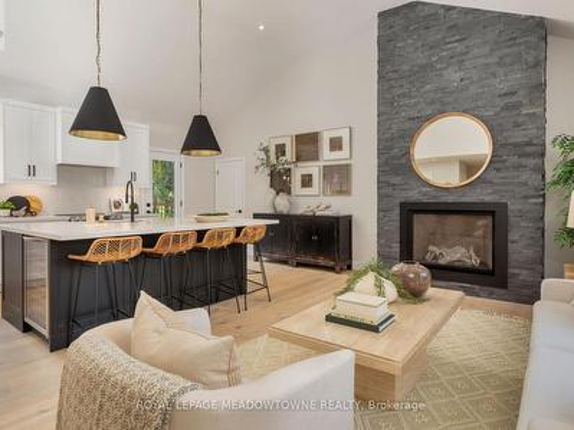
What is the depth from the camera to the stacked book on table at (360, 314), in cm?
211.3
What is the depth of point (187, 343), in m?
1.096
